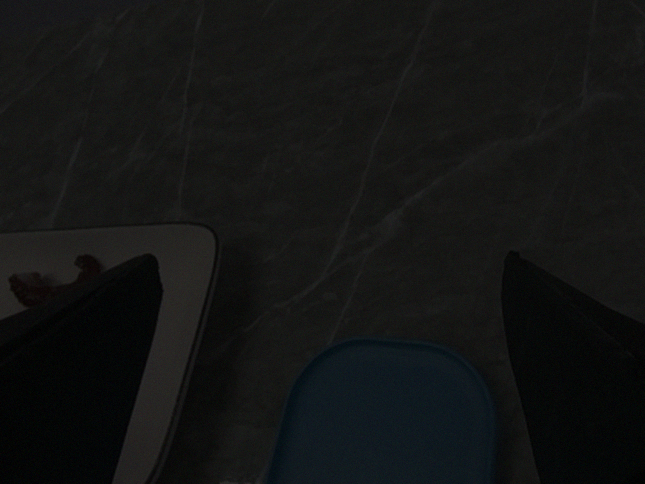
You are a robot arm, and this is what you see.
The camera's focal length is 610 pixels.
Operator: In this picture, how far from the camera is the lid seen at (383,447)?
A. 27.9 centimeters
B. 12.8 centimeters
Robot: A
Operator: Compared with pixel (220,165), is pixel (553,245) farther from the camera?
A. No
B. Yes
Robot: A
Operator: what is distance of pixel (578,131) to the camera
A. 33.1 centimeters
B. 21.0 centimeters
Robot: A
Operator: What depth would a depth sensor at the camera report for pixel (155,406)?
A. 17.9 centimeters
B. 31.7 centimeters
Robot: B
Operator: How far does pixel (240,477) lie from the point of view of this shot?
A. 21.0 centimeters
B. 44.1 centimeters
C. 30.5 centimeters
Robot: C
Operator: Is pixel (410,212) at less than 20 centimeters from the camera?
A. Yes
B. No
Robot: B
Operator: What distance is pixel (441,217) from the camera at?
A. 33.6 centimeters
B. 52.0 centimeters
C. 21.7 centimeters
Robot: A
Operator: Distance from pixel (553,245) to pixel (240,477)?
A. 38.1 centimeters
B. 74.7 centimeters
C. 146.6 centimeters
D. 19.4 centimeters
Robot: D
